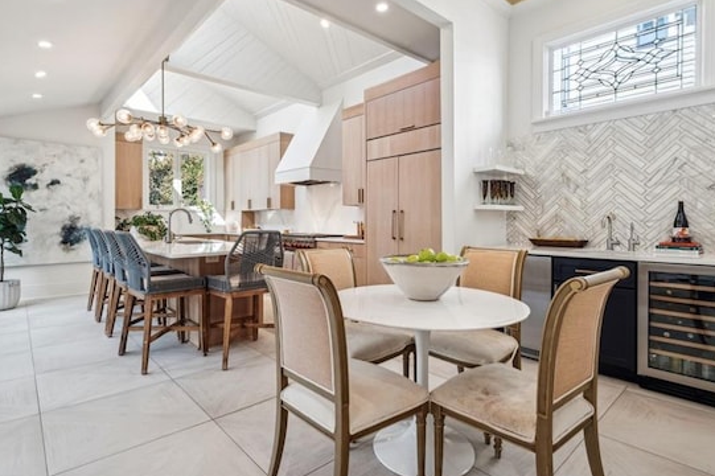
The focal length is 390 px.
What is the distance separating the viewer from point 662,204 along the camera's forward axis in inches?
114

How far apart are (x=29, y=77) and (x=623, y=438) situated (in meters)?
5.64

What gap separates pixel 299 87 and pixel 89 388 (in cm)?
460

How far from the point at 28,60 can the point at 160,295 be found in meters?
2.51

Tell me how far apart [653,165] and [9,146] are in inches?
285

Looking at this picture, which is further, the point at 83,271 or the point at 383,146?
the point at 83,271

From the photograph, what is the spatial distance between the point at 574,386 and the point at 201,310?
2820 millimetres

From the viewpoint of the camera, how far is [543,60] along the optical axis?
3473 millimetres

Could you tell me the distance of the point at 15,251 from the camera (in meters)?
4.66

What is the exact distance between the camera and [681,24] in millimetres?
2838

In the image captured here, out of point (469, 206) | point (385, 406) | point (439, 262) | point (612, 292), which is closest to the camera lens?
point (385, 406)

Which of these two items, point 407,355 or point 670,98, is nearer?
point 407,355

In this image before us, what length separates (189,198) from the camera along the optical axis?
7.60 m

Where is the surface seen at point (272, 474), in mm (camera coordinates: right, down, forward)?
(-333, 927, 1539)

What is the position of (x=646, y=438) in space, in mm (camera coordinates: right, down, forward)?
(1474, 1018, 2018)

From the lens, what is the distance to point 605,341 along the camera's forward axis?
2.71m

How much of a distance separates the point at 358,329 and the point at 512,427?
39.9 inches

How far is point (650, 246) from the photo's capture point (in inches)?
116

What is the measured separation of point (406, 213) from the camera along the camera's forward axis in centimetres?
363

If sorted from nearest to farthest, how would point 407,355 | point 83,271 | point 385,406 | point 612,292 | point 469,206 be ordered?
point 385,406
point 407,355
point 612,292
point 469,206
point 83,271

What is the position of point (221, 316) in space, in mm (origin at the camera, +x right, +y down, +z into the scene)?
(-1230, 707, 3485)

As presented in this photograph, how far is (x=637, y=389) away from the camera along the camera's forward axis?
8.46 feet
